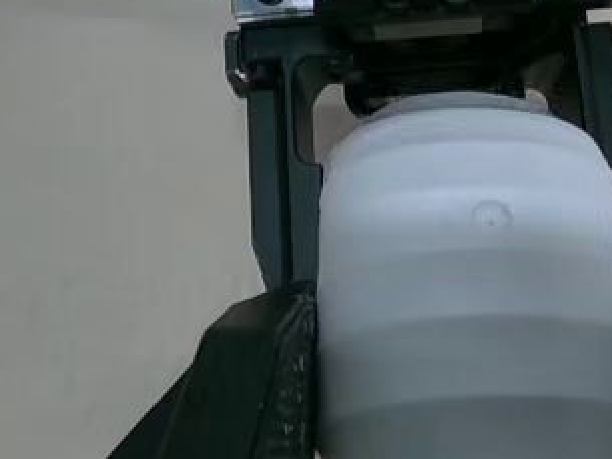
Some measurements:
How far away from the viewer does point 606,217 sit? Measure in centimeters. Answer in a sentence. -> The range from the camera to point 606,217 is 8.9 cm.
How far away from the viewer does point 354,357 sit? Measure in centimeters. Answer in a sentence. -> The range from the camera to point 354,357 is 8.7 cm.
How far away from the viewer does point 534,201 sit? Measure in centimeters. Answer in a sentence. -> The range from the camera to point 534,201 is 8.7 cm.
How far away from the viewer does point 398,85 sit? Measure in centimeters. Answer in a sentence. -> The range from the camera to point 398,85 is 16.3 cm.
